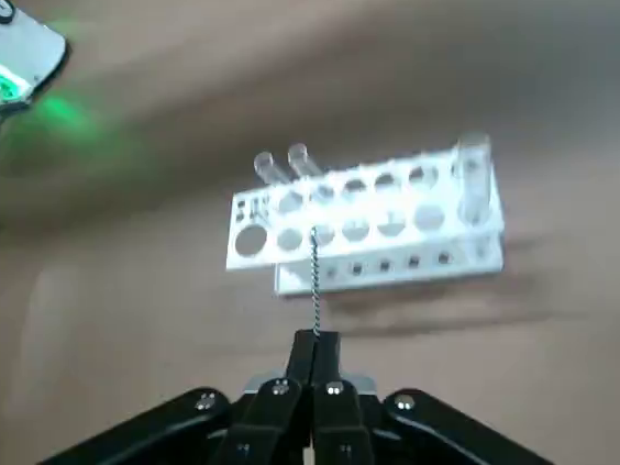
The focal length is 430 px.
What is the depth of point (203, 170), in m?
0.547
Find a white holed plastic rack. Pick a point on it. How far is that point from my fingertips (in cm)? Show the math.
Where the fingertips would meet: pixel (320, 352), depth ≈ 15.6 cm
White holed plastic rack: pixel (419, 217), depth ≈ 32.3 cm
Ahead = object depth − fingertip depth = 32.3 − 15.6 = 16.7 cm
Right of the fingertips ≈ 6.6 cm
Down from the fingertips ≈ -4.4 cm
Distance = √(ahead² + right² + down²) = √(16.7² + 6.6² + (-4.4)²) = 18.5 cm
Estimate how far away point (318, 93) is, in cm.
53.5
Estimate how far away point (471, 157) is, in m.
0.329
